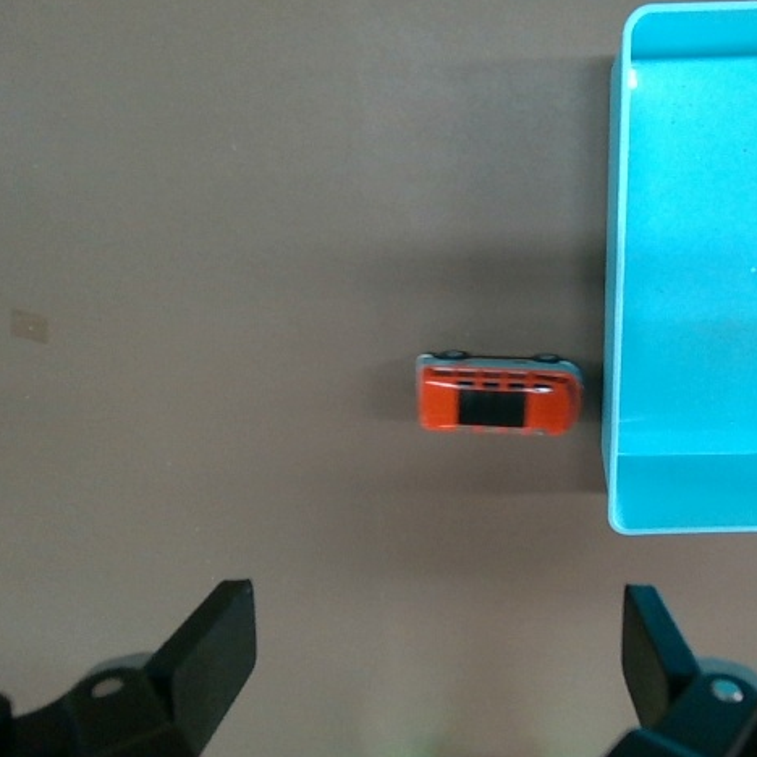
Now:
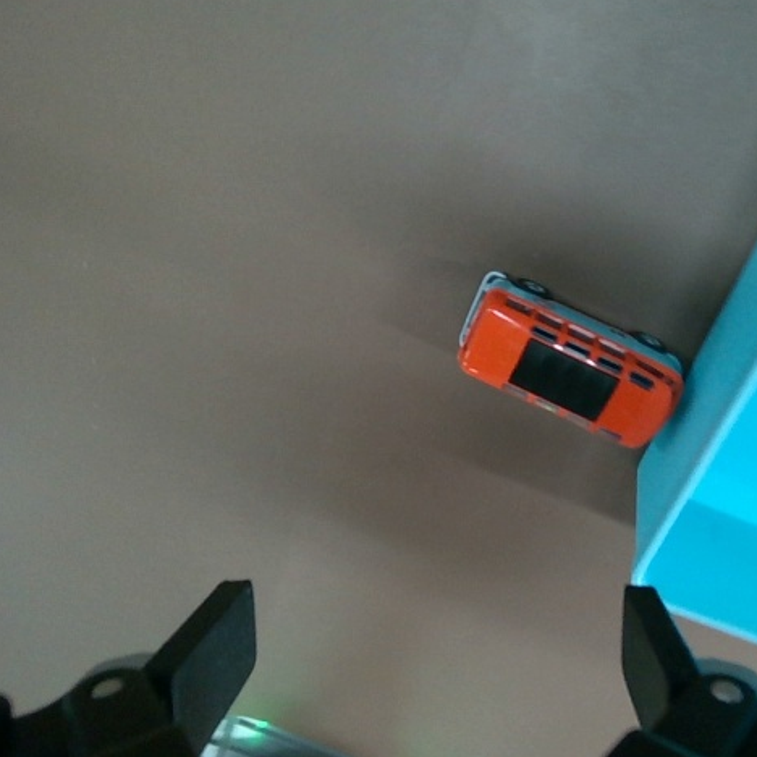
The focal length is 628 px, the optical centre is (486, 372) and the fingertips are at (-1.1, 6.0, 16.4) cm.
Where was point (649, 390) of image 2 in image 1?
[550, 392]
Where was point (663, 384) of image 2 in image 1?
[559, 383]
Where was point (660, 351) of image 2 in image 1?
[554, 362]
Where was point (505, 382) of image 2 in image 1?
[455, 425]
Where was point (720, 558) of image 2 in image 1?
[669, 489]
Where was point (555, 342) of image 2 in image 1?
[475, 386]
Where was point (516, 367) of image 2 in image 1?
[459, 413]
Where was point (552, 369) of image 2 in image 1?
[480, 404]
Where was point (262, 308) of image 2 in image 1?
[285, 441]
